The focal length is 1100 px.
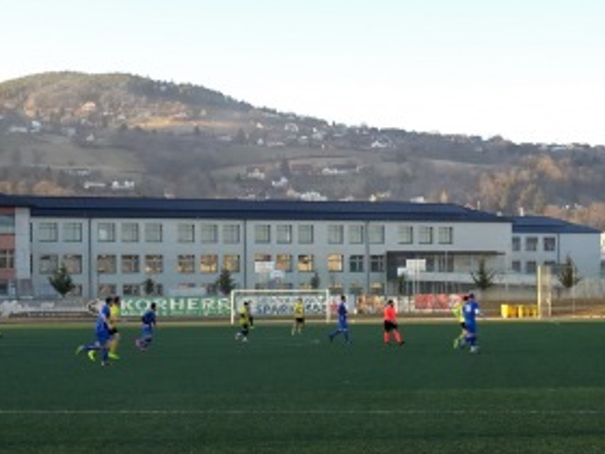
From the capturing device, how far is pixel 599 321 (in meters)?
55.6

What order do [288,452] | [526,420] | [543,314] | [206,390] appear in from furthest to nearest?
1. [543,314]
2. [206,390]
3. [526,420]
4. [288,452]

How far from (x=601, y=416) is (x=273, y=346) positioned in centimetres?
2034

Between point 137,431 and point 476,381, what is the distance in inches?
339

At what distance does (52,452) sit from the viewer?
11883 millimetres

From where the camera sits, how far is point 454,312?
67.9m

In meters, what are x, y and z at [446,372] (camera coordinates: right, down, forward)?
(2.95, 3.00, 22.73)

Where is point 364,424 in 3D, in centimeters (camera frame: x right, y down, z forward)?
(79, 254, 1413)

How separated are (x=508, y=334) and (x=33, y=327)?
83.0 feet

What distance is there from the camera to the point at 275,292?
221 feet

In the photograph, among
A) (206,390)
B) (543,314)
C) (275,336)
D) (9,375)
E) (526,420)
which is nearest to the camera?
(526,420)

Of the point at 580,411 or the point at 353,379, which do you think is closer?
the point at 580,411

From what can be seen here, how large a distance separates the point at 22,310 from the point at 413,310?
24.5 metres

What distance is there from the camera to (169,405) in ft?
55.1

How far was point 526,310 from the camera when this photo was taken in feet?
213

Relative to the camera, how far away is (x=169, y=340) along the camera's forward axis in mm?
39660

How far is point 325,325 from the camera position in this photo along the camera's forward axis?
54.3m

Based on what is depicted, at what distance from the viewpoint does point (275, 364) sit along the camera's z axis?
26.2 m

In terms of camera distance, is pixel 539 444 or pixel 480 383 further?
pixel 480 383

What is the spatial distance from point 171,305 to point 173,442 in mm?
55126

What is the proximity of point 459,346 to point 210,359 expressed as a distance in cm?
822

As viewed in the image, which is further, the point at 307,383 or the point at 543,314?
the point at 543,314

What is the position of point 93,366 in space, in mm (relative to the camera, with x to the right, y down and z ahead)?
(-4994, 3338, 26168)
